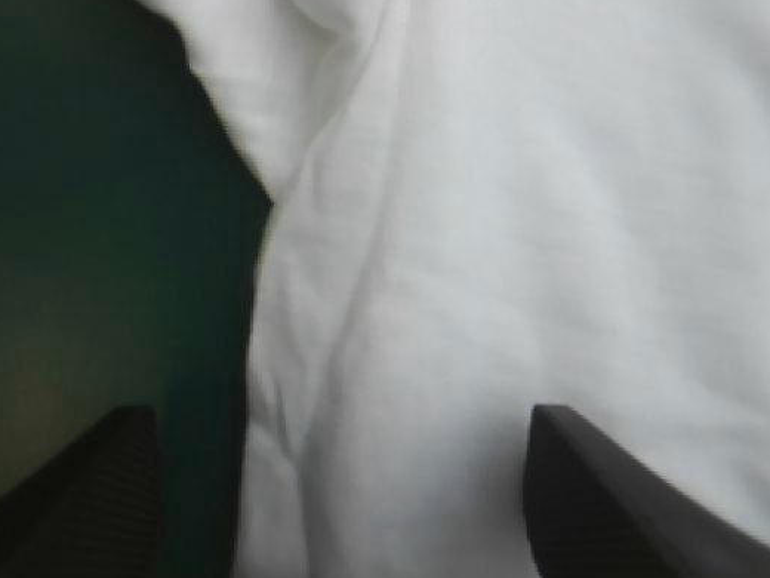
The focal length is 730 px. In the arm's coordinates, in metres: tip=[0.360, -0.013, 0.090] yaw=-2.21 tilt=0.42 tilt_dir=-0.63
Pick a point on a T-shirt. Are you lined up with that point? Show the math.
T-shirt: pixel (535, 159)
Where the gripper would land: (349, 441)
Error right in the picture ≈ 0.037 m
Error up in the picture ≈ 0.051 m
Picture right, in the arm's axes = (cos(yaw), sin(yaw)) = (cos(-2.21), sin(-2.21)) = (-0.597, -0.803)
Picture up, in the arm's axes = (-sin(yaw), cos(yaw)) = (0.803, -0.597)
Move = error right · picture right + error up · picture up = 0.037 · (-0.597, -0.803) + 0.051 · (0.803, -0.597) = (0.019, -0.060) m
Goal = tip + move = (0.360, -0.013) + (0.019, -0.060) = (0.379, -0.073) m
Distance to move = √(0.019² + (-0.060)²) = 0.063 m
Lined up (within 0.02 m)? 0.063 ≥ 0.02, so no
